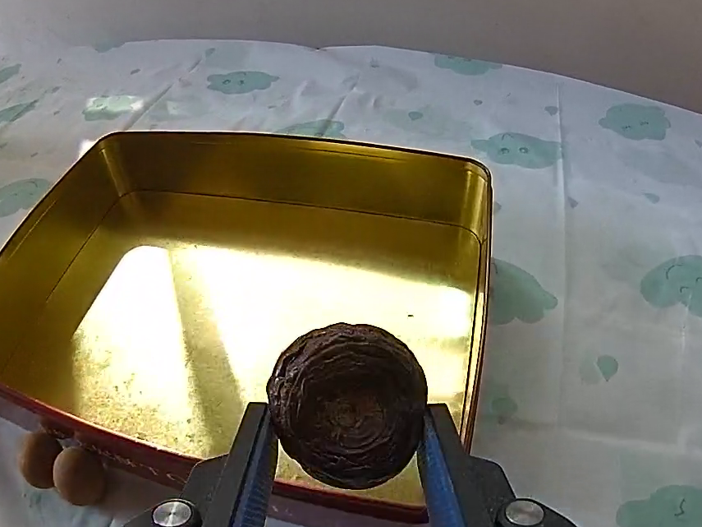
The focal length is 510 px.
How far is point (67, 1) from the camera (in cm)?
63.0
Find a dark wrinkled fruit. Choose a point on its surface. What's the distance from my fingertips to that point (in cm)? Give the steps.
Where the fingertips would meet: pixel (350, 427), depth ≈ 12.9 cm
Dark wrinkled fruit: pixel (346, 403), depth ≈ 11.0 cm
Ahead = object depth − fingertip depth = 11.0 − 12.9 = -1.9 cm
Right of the fingertips ≈ -0.1 cm
Down from the fingertips ≈ -1.1 cm
Straight-line distance = √(ahead² + right² + down²) = √((-1.9)² + (-0.1)² + (-1.1)²) = 2.2 cm
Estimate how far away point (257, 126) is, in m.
0.362
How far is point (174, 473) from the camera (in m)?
0.170
